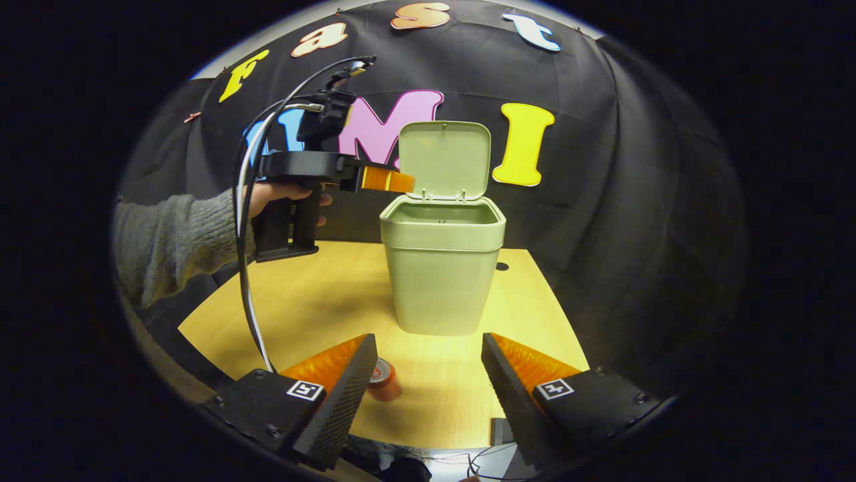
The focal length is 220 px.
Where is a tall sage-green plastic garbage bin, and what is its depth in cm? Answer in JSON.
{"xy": [444, 283], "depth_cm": 35.1}
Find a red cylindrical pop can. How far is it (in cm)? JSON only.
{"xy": [384, 387], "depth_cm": 23.4}
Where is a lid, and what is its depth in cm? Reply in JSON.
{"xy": [444, 146], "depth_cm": 40.5}
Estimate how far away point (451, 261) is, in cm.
32.5
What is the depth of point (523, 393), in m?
0.069
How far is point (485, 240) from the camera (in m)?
0.300
